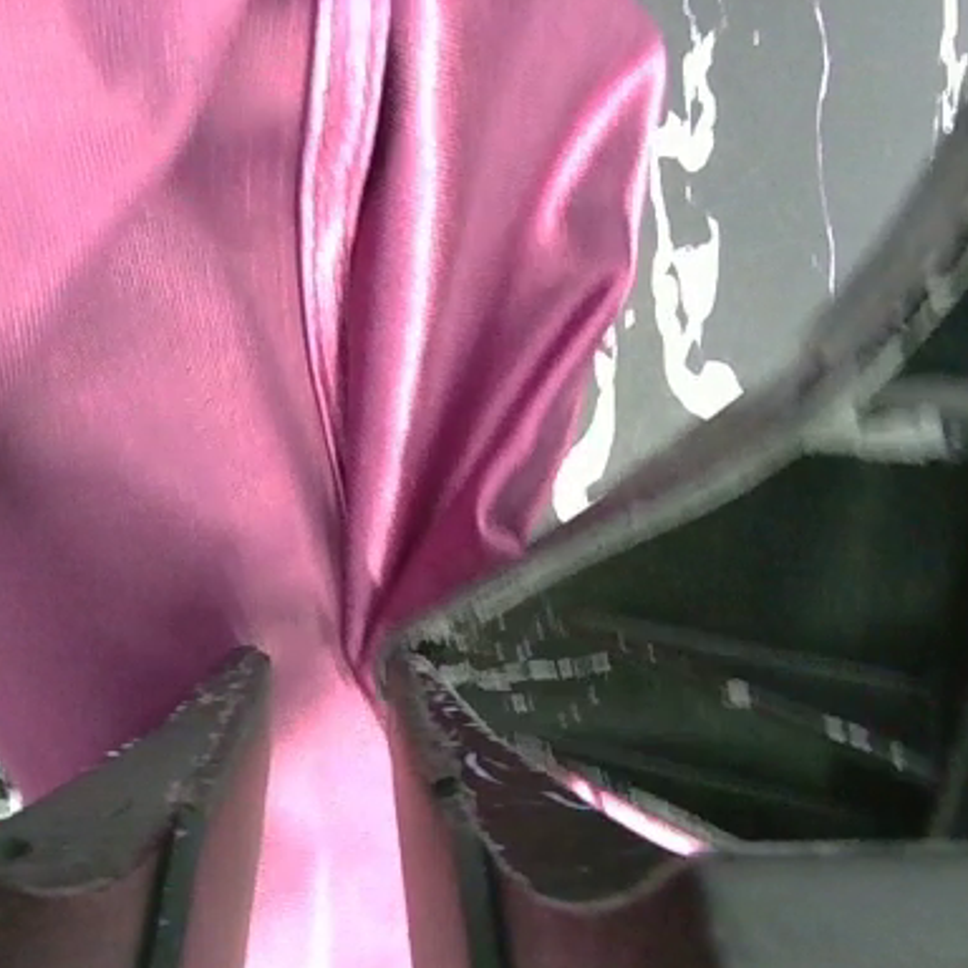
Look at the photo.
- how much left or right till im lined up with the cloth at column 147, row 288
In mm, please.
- left: 22 millimetres
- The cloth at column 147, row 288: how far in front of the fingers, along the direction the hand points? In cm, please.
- ~2.2 centimetres
